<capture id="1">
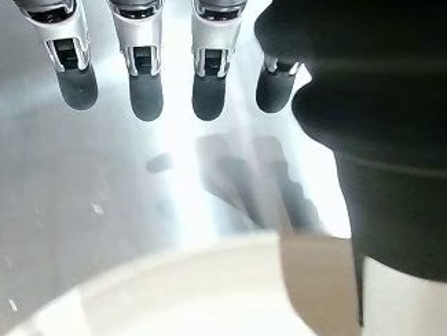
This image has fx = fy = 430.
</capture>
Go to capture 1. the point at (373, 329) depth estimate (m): 0.074
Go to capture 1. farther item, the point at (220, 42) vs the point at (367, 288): point at (220, 42)
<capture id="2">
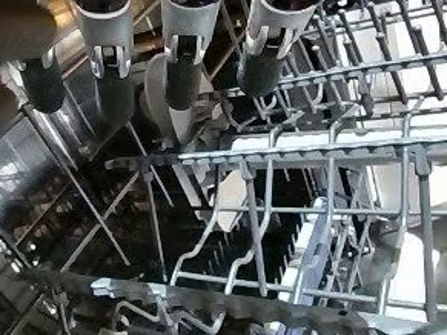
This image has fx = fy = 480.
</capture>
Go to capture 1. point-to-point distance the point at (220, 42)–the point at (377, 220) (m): 0.139
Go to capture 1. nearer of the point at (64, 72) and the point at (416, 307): point at (416, 307)
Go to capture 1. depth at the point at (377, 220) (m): 0.064
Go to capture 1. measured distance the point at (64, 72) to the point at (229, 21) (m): 0.071
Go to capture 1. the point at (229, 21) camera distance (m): 0.170
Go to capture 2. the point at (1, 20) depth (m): 0.053
